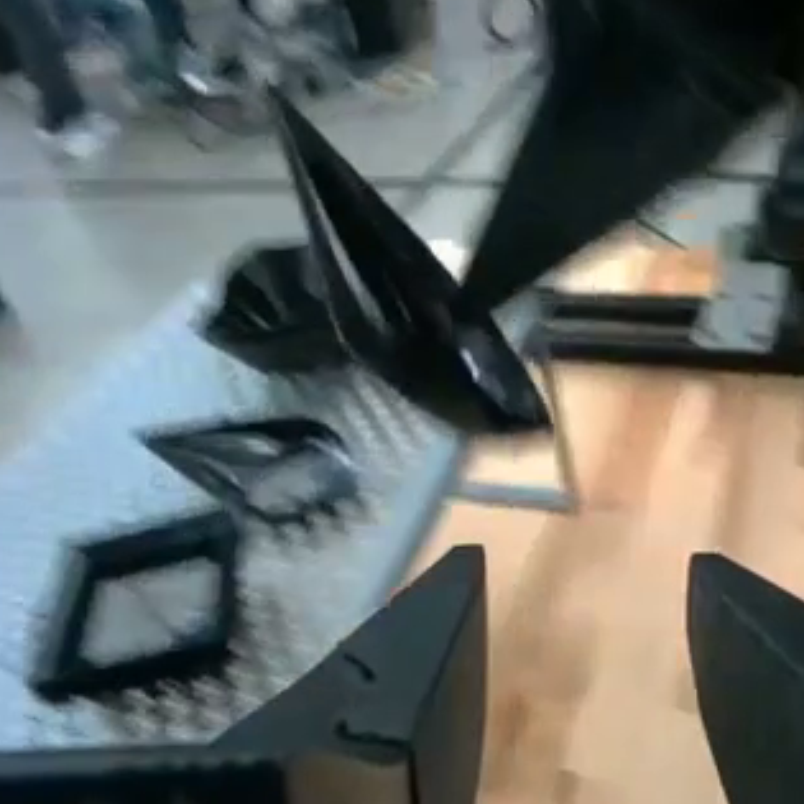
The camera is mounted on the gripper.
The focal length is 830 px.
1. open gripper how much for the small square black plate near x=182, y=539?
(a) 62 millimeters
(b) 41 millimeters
(a)
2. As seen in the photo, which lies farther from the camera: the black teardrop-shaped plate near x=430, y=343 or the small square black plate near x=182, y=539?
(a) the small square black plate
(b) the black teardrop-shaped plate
(a)
